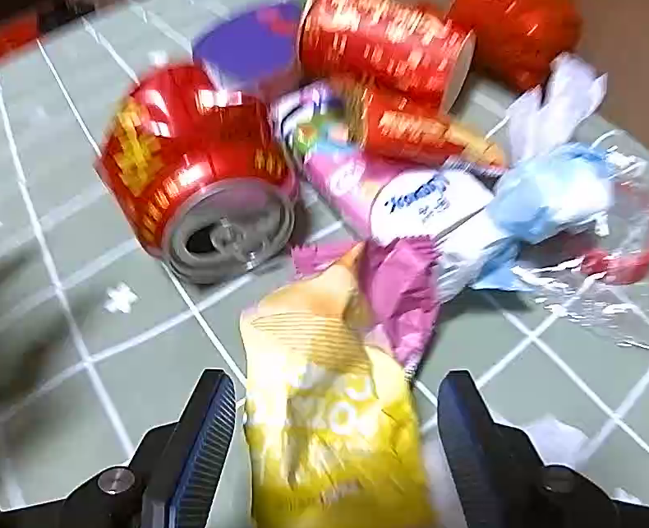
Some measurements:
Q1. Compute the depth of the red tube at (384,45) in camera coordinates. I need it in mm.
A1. 238 mm

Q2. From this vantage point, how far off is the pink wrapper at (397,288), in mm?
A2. 166 mm

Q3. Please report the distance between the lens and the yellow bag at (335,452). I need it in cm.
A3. 12.3 cm

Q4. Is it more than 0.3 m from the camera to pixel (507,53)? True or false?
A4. false

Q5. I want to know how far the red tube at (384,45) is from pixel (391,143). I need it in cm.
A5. 7.6 cm

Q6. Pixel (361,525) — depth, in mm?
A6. 114 mm

